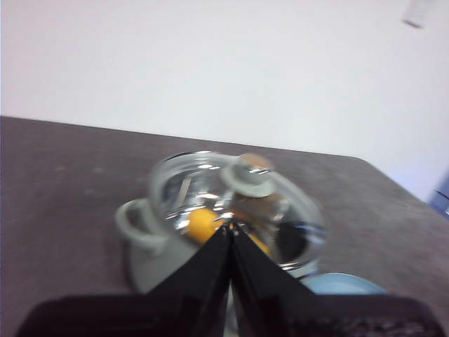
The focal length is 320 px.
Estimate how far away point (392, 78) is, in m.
1.07
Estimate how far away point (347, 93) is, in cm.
103.3
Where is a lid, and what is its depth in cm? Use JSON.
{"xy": [198, 189], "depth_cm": 46.9}
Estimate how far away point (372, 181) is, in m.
1.00
